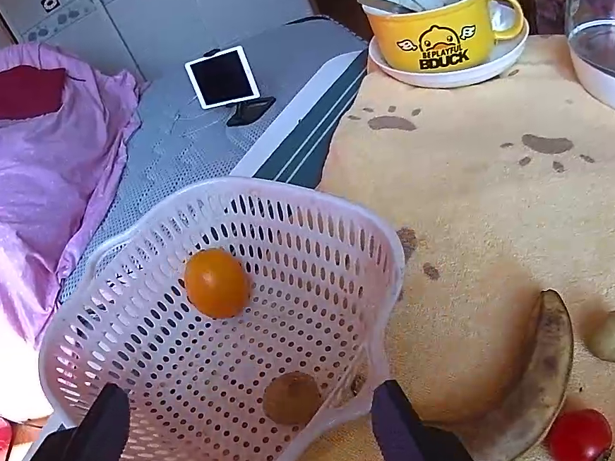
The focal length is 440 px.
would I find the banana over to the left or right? right
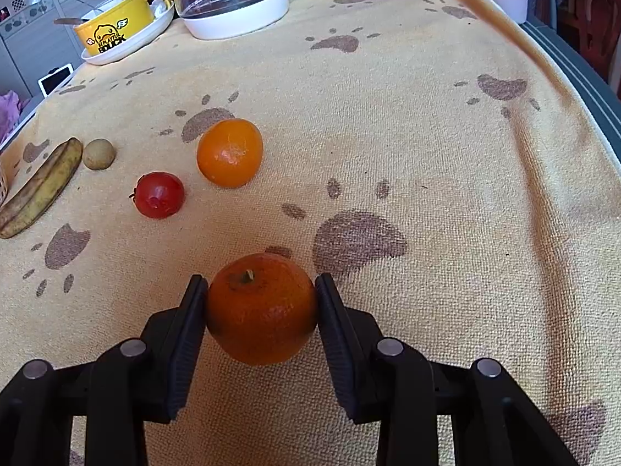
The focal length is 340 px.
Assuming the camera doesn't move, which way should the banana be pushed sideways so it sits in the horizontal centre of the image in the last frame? right
